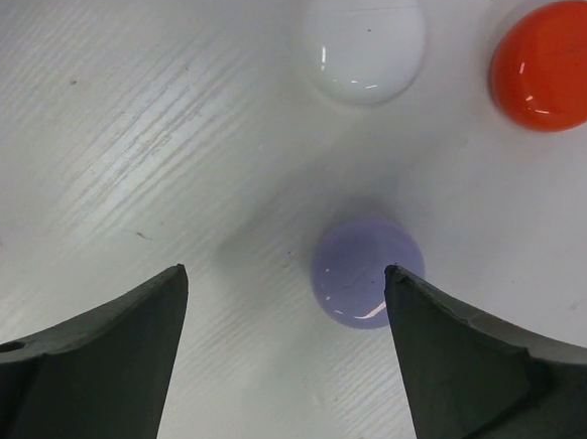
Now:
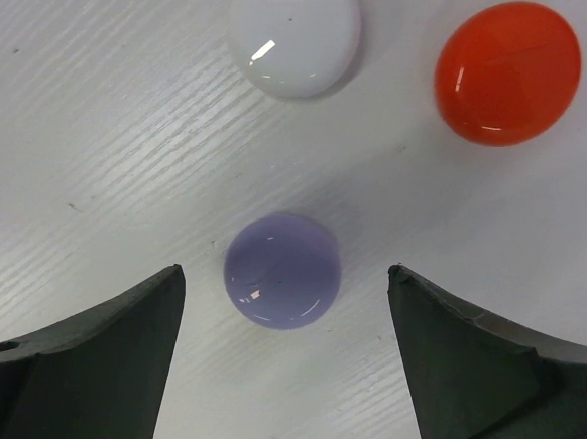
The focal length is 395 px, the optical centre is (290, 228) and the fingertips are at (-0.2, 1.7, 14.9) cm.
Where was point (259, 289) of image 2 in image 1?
[354, 290]
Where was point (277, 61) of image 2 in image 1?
[358, 69]
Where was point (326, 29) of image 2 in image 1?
[400, 36]
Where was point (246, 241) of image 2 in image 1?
[332, 245]
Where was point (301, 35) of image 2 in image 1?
[378, 43]
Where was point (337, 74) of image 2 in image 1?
[410, 76]
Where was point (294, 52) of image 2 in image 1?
[372, 60]
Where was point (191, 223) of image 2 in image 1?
[265, 237]
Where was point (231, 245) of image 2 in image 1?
[315, 252]
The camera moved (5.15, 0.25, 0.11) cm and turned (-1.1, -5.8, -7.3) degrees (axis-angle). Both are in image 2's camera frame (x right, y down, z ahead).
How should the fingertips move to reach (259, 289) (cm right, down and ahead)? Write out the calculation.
Match in image 1: (354, 290)
Lens distortion: small
Corrected for the turn = (354, 290) rotated by (1.1, 5.8, 7.3) degrees = (387, 294)
Shift in x = 387 − 259 = 128 px
Pixels from centre = 387 − 290 = 97 px
Depth = (focal length × move right − pixels from centre × move ahead) ÷ shift = (395 × 5.15 − 97 × 0.11) ÷ 128 = (2034.25 − 10.67) ÷ 128 = 2023.58 ÷ 128 = 15.8 cm
Right of the camera = (x − centre x) × depth ÷ focal length = (259 − 290) × 15.8 ÷ 395 = -1.2 cm
Down from the camera = (y − centre y) × depth ÷ focal length = (289 − 228) × 15.8 ÷ 395 = 2.4 cm
From the fingertips = (right, down, depth) − fingertips = (-1.2, 2.4, 15.8) − (-0.2, 1.7, 14.9) = (-1.0, 0.7, 0.9) cm
Between the fingers? maybe
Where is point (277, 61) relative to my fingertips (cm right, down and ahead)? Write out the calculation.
Match in image 1: (358, 69)
Lens distortion: small
Corrected for the turn = (358, 69) rotated by (1.1, 5.8, 7.3) degrees = (422, 69)
Shift in x = 422 − 277 = 145 px
Pixels from centre = 422 − 290 = 132 px
Depth = (focal length × move right − pixels from centre × move ahead) ÷ shift = (395 × 5.15 − 132 × 0.11) ÷ 145 = (2034.25 − 14.52) ÷ 145 = 2019.73 ÷ 145 = 13.9 cm
Right of the camera = (x − centre x) × depth ÷ focal length = (277 − 290) × 13.9 ÷ 395 = -0.5 cm
Down from the camera = (y − centre y) × depth ÷ focal length = (61 − 228) × 13.9 ÷ 395 = -5.9 cm
From the fingertips = (right, down, depth) − fingertips = (-0.5, -5.9, 13.9) − (-0.2, 1.7, 14.9) = (-0.3, -7.6, -1.0) cm
Between the fingers? no
